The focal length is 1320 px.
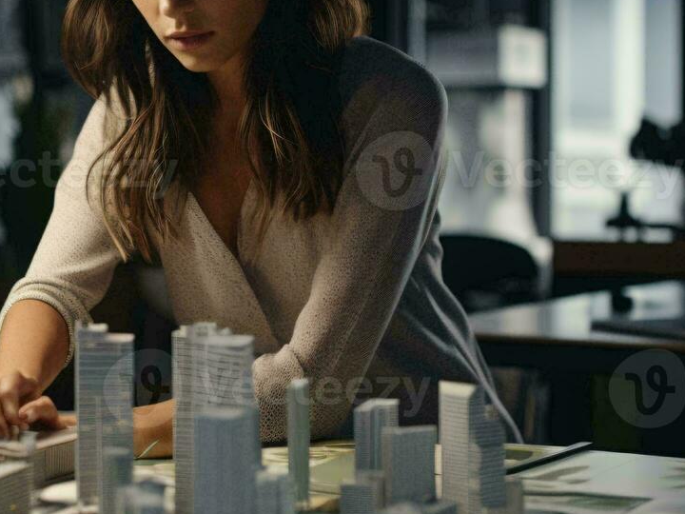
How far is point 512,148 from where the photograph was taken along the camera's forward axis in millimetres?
6871

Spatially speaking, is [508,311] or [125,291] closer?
[125,291]

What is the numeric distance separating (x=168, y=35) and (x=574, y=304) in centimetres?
177

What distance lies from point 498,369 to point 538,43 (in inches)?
181

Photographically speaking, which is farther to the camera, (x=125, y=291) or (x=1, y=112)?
(x=1, y=112)

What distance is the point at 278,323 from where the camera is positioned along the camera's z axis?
175 centimetres

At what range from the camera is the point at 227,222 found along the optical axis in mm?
1777

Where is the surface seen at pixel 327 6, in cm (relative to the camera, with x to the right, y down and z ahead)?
(-2, -33, 174)

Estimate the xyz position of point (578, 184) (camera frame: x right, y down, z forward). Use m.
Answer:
(1.21, -0.38, 6.94)

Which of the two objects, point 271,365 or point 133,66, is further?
point 133,66

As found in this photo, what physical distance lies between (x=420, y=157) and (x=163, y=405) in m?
0.43

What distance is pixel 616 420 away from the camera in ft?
8.86

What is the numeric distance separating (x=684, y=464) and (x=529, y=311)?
159 centimetres

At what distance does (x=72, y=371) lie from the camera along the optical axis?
2.34 m

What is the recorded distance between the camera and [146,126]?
178 cm

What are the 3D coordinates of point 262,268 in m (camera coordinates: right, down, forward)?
(-0.11, 0.02, 1.74)

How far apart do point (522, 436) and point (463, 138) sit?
4.60 m

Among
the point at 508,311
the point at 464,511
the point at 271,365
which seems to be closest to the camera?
the point at 464,511

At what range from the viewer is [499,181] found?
692 centimetres

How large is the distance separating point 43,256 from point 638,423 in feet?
4.61

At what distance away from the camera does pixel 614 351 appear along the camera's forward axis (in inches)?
97.9

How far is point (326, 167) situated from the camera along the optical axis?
1664 mm

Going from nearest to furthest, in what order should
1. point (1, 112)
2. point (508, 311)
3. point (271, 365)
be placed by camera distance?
point (271, 365), point (508, 311), point (1, 112)
